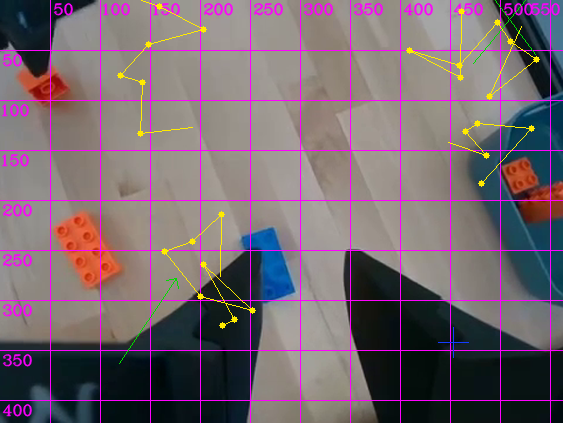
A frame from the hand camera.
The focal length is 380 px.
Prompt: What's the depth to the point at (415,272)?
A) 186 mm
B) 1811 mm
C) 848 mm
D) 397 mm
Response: D)

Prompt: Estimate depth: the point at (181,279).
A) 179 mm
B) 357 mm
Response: B)

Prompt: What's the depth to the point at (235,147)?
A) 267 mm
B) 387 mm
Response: B)

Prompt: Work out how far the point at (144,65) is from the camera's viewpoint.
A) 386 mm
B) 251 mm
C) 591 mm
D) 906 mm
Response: A)

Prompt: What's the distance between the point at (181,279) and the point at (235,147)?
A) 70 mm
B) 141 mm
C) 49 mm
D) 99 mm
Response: B)

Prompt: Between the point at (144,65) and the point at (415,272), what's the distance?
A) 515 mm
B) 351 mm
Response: B)

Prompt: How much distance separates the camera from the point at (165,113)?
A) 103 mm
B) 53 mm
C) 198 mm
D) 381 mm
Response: D)

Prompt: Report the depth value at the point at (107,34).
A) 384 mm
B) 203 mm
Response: A)

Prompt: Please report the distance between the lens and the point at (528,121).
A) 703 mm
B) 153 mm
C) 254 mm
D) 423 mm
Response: D)

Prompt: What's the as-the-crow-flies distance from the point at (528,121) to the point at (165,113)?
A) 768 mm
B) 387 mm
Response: B)

